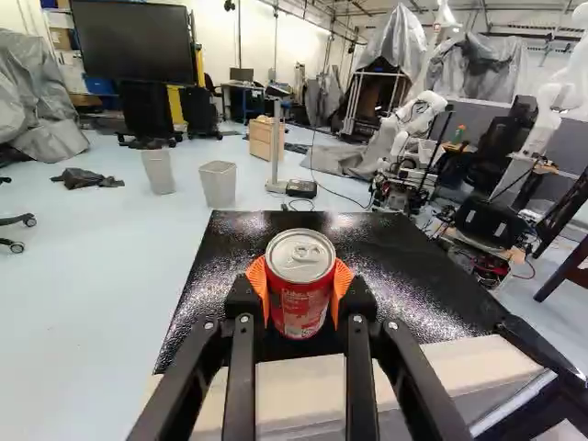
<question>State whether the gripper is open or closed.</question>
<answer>Closed around an object</answer>
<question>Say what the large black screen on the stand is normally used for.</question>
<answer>Displaying images or video</answer>
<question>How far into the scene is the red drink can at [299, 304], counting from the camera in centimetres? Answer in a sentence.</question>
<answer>The red drink can at [299, 304] sits 18 cm from the camera.</answer>
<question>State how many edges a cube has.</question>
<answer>A cube has twelve edges.</answer>
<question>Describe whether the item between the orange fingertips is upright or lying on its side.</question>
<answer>It is upright.</answer>
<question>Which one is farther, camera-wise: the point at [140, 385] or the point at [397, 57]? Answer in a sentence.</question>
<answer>From the camera's viewpoint, the farther of the point at [140, 385] and the point at [397, 57] is the point at [397, 57].</answer>
